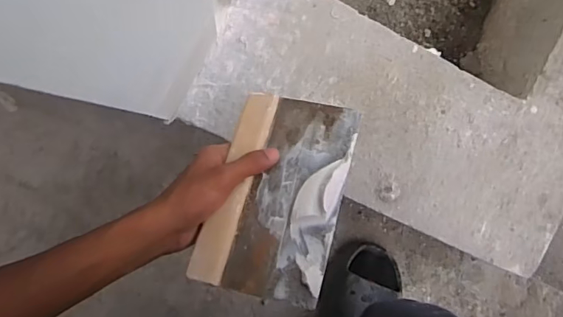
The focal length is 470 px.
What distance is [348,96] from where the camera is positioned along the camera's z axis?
0.552 m

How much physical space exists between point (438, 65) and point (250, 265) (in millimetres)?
339

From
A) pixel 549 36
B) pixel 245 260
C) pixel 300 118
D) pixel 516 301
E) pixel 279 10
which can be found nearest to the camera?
pixel 245 260

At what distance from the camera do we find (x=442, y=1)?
32.17 inches

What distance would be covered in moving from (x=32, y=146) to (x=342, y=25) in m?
0.443

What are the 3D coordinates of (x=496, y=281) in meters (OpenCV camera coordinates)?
(0.350, 0.201, 0.754)

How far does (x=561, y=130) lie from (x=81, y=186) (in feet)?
2.092

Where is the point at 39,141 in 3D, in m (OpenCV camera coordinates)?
(-0.331, -0.023, 0.636)

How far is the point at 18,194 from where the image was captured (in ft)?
2.108

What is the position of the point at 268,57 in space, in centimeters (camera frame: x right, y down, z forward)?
(-1.4, -11.6, 53.5)

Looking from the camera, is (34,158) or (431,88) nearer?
(431,88)

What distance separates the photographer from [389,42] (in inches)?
21.85

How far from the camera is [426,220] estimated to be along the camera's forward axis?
0.573 m

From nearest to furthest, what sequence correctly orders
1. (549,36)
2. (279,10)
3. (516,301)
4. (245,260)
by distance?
(245,260) → (279,10) → (549,36) → (516,301)

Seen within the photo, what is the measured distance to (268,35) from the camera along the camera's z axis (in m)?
0.534

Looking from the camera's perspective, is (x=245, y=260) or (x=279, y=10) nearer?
(x=245, y=260)

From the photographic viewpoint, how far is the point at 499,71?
676 millimetres

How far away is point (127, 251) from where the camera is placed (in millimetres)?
382

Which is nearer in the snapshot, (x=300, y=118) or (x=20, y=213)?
(x=300, y=118)

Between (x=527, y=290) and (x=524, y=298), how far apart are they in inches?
0.52

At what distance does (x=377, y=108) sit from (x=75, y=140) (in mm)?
407

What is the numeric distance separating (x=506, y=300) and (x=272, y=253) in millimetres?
542

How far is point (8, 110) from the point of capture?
24.46 inches
